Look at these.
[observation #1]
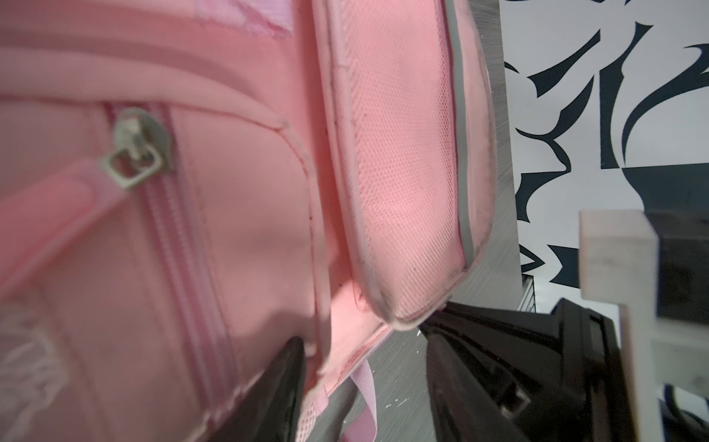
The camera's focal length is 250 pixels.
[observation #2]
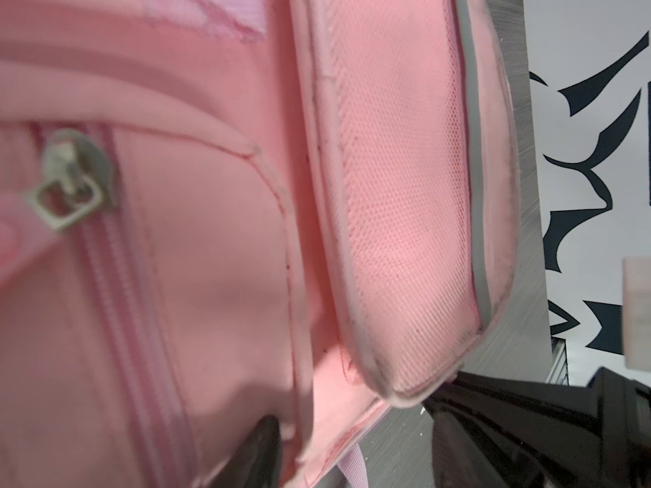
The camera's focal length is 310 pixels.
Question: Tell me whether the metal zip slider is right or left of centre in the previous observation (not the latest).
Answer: Left.

